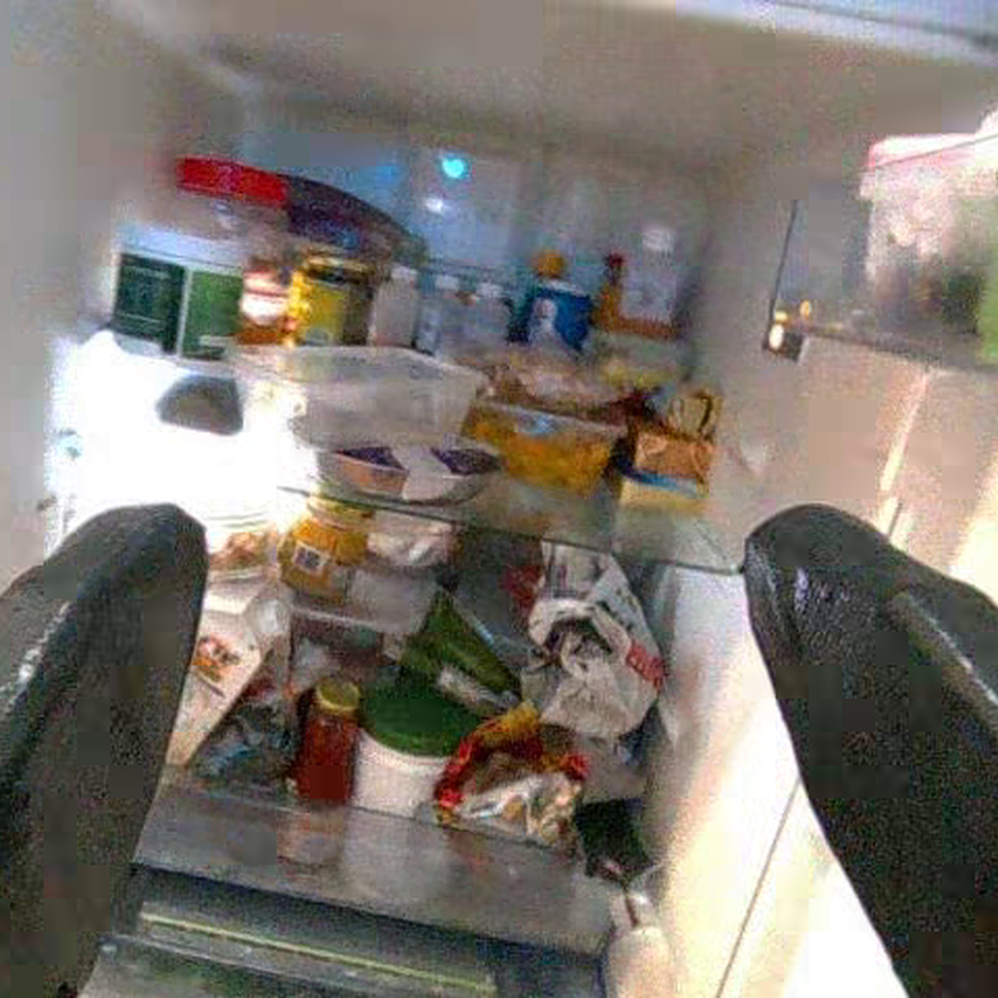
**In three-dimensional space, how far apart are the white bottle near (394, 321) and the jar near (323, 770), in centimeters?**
Around 38.6 centimeters

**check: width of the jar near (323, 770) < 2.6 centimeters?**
No

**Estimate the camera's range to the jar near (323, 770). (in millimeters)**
Around 626 millimeters

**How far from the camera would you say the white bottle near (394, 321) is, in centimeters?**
Around 75.4 centimeters

